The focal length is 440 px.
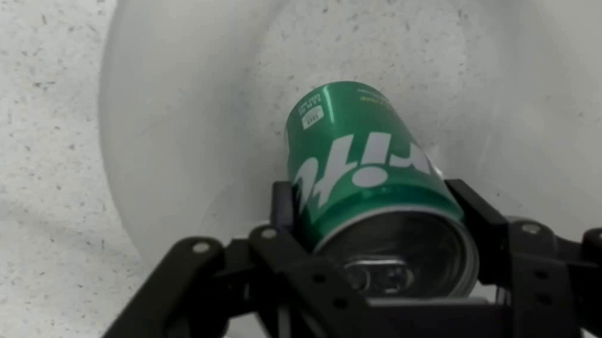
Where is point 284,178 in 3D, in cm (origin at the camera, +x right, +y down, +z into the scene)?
(-0.9, 0.5, 23.0)

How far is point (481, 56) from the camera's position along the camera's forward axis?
214 millimetres

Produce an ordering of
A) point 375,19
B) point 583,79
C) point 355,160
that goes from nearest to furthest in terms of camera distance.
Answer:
point 355,160, point 375,19, point 583,79

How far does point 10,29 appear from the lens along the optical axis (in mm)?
185

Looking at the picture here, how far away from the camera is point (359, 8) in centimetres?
19.7

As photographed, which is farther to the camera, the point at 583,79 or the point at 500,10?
the point at 583,79

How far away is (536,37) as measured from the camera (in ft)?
0.69

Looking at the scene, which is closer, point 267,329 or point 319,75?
point 267,329

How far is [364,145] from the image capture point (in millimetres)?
147

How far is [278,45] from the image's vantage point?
20.1cm

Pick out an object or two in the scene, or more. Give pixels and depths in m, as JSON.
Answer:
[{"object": "green can", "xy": [366, 172], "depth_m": 0.135}]

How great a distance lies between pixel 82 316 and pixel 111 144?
124 millimetres

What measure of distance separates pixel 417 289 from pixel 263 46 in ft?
0.41

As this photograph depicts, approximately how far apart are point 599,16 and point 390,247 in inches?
6.72

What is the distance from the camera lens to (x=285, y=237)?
0.12 meters

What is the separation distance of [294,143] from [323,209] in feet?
0.19

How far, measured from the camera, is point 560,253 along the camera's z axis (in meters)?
0.12

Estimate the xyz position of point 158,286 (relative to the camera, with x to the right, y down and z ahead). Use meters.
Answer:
(-0.033, 0.027, 0.101)
